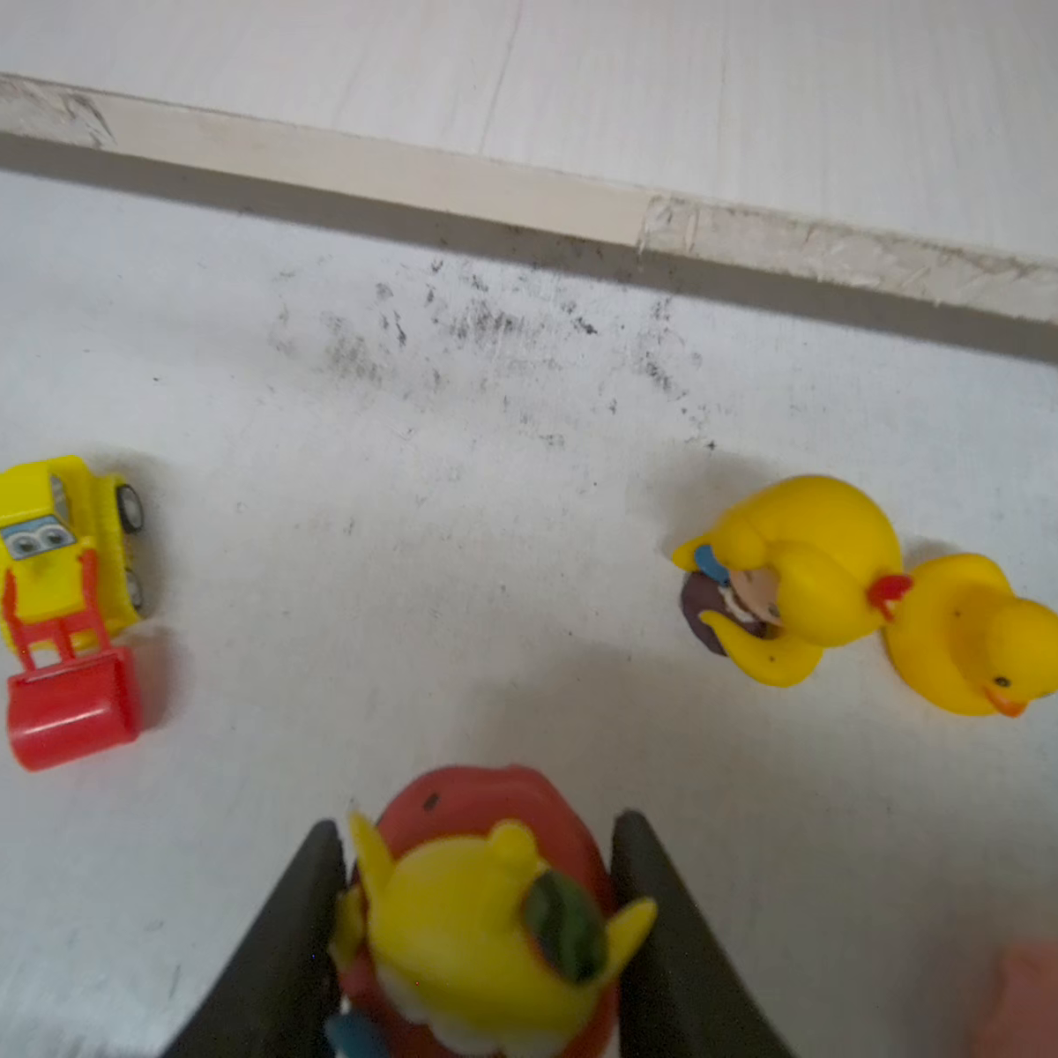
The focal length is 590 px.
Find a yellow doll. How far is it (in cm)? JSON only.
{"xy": [798, 582], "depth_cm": 12.2}
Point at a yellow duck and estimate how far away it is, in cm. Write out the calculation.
Location: (980, 648)
Endpoints: (928, 700), (1015, 595)
Size in pixels = sqrt((1015 - 928)^2 + (700 - 595)^2) = 136 px
Physical size ≈ 3.2 cm
Distance = focal length * physical size / size in pixels = 590 * 3.2 / 136 = 13.9 cm
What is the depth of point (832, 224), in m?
0.139
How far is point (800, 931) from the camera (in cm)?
13.8
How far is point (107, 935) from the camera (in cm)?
13.5
